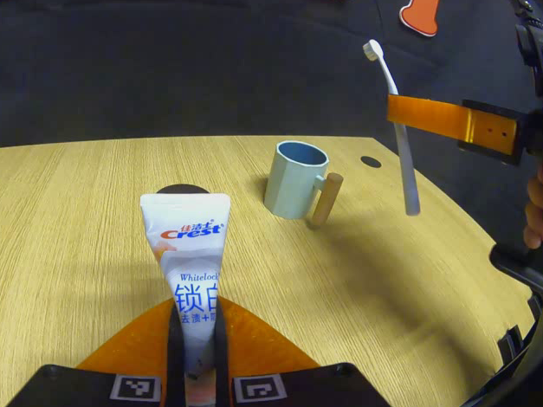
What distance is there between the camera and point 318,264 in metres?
0.39

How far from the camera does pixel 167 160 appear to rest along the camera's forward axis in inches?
19.39

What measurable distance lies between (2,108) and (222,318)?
600mm

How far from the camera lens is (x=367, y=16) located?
45.5 centimetres

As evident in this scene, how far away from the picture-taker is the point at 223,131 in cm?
58.4

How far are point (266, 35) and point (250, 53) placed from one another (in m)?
0.05

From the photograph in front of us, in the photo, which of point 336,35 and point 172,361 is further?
point 336,35

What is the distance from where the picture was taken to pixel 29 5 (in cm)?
20.0

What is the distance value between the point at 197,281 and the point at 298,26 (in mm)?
527

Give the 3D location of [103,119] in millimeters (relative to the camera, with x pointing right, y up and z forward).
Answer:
(-325, 191, 449)

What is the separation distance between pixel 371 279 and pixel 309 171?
206mm

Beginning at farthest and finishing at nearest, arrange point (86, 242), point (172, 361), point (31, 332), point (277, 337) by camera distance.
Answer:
point (86, 242) → point (31, 332) → point (277, 337) → point (172, 361)

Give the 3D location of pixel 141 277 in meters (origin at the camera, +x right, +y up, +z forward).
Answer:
(-0.151, -0.106, 0.298)

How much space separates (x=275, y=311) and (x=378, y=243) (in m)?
0.23

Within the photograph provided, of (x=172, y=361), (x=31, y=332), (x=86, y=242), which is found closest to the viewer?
(x=172, y=361)

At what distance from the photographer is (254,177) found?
51.9cm

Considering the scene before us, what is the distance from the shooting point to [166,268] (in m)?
0.12

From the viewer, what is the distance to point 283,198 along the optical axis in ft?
1.43

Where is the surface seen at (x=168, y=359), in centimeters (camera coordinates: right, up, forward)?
(-3.5, -7.2, 8.8)

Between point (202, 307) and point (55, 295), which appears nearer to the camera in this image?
point (202, 307)

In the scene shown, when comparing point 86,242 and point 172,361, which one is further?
point 86,242

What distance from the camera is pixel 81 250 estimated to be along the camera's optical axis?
0.29 m

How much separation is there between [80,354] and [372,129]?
2.550ft
